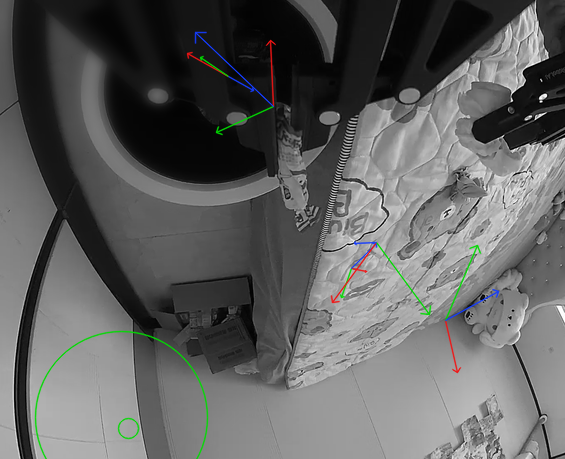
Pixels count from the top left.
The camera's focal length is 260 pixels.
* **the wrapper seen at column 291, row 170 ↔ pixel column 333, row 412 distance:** 163.1 cm.
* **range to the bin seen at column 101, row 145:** 20.8 cm.
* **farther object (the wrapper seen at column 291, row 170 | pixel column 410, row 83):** The wrapper seen at column 291, row 170.
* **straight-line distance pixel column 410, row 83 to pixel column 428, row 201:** 38.8 cm.
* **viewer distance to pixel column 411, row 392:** 134.1 cm.
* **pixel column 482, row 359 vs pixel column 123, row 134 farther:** Pixel column 482, row 359.
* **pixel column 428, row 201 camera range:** 38.3 cm.
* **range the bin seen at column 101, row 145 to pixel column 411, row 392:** 198.5 cm.
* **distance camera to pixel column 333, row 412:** 124.7 cm.
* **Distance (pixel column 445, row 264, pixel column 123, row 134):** 83.9 cm.
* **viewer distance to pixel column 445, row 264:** 67.0 cm.
